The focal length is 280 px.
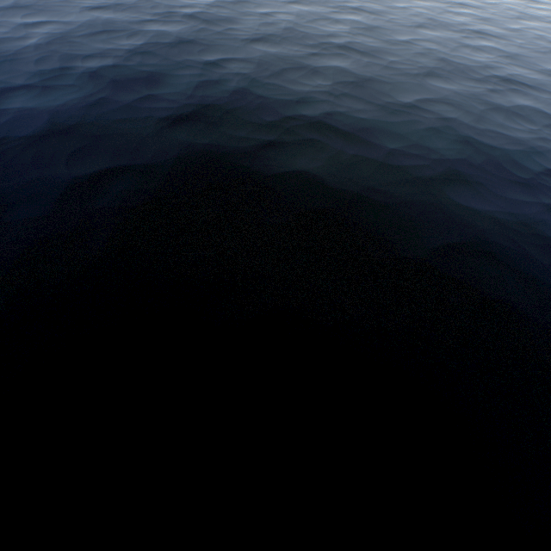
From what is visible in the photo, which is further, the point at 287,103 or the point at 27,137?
the point at 287,103

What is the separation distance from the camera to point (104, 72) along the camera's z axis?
2402 cm

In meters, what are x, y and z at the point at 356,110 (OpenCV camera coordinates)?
(7.22, -14.63, 24.45)

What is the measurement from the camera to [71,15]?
3147 centimetres

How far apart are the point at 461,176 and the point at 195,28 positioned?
34349mm

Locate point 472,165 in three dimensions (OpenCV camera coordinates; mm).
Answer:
(15006, -8373, 21016)

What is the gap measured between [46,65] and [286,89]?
68.6 feet

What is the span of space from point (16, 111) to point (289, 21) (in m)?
36.0

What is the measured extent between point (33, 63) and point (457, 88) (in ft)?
135

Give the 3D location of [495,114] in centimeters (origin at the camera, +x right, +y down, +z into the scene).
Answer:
(2142, -1572, 2683)

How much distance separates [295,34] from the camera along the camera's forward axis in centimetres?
3500

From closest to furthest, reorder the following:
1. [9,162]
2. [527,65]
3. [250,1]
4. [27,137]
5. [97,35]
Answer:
[9,162] → [27,137] → [97,35] → [527,65] → [250,1]

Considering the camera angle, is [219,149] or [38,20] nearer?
[219,149]

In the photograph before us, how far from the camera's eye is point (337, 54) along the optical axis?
32219 mm

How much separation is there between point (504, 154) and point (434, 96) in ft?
33.2

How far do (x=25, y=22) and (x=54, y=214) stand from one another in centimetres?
3107

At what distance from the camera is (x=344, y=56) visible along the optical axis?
3209cm

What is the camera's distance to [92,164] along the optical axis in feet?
55.8

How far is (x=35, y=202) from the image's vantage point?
14789 millimetres

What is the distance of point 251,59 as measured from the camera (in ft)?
94.6

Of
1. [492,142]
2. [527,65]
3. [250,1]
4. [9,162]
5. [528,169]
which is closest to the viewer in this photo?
[9,162]

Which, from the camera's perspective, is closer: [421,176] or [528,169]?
[421,176]

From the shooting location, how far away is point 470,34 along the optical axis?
42.8 metres
